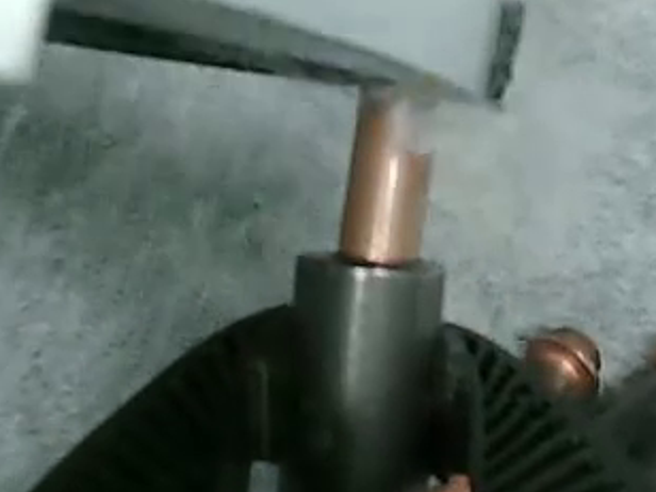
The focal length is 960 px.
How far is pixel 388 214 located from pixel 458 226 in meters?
0.170

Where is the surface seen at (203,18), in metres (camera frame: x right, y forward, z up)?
(-0.010, 0.079, 0.019)

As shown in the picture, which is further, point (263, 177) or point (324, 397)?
point (263, 177)

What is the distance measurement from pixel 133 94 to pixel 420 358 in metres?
0.210

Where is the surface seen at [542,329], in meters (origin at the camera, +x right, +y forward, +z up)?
(0.059, 0.262, -0.023)

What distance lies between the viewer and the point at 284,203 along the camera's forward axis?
280 mm

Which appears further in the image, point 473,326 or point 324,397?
point 473,326

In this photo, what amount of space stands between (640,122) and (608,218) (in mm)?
60

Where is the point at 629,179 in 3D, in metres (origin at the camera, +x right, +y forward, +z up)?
(0.101, 0.315, 0.022)

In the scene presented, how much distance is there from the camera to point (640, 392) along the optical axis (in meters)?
0.236

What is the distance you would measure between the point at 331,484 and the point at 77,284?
0.488 ft

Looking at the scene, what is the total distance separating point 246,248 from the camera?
0.266 m

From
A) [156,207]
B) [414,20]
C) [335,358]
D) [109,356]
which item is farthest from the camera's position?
[156,207]

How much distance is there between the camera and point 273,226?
0.896 ft

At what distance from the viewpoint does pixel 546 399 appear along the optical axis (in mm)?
107

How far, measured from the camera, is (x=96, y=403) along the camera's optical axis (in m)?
0.227

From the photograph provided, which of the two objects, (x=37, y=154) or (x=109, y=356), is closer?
(x=109, y=356)

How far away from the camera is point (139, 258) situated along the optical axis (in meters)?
0.258

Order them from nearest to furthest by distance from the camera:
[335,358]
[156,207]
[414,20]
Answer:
1. [414,20]
2. [335,358]
3. [156,207]

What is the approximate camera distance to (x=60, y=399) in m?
0.227

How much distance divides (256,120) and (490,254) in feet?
0.282

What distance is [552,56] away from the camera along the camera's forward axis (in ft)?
1.188

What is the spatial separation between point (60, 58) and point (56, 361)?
0.118 metres
